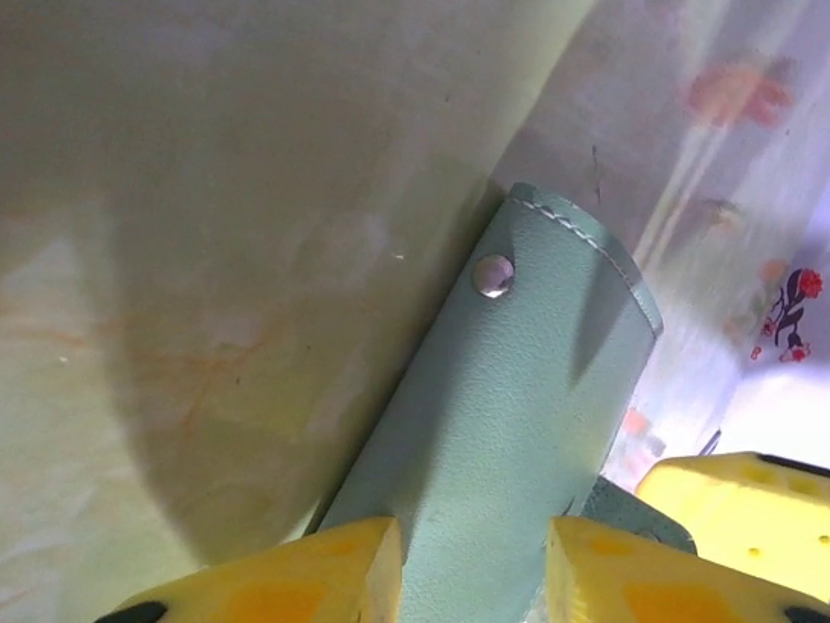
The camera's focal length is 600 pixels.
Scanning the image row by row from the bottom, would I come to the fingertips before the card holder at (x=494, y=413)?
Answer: Yes.
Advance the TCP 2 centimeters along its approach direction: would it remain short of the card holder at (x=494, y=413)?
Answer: No.
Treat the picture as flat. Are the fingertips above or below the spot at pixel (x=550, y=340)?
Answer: Below.
